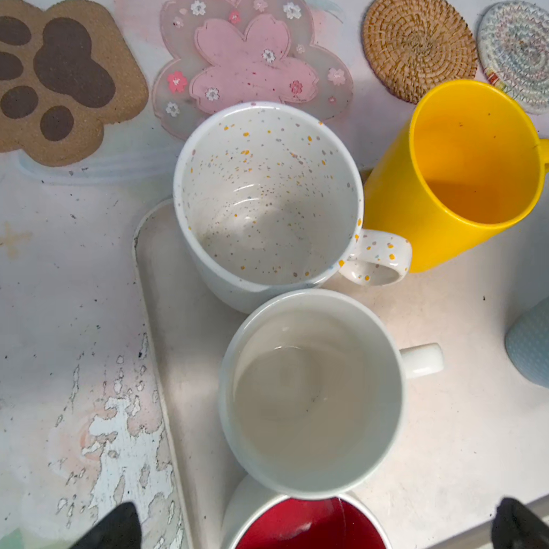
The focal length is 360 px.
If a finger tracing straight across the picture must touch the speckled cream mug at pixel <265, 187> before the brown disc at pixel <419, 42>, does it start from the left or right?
left
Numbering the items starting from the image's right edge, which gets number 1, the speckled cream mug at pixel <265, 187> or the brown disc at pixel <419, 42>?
the brown disc
